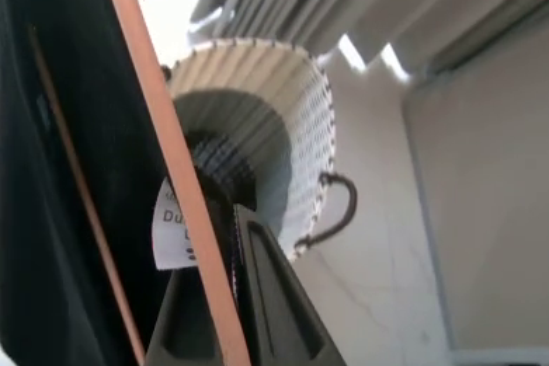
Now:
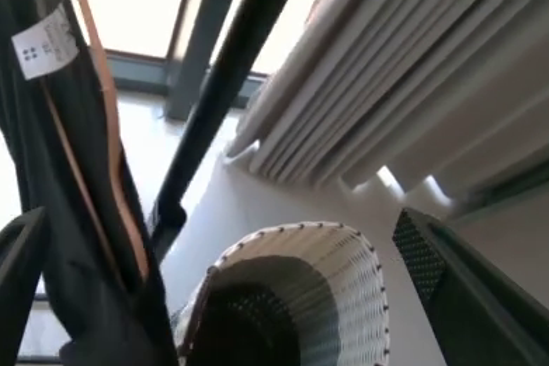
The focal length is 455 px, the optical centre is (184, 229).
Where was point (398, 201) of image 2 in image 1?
[359, 76]
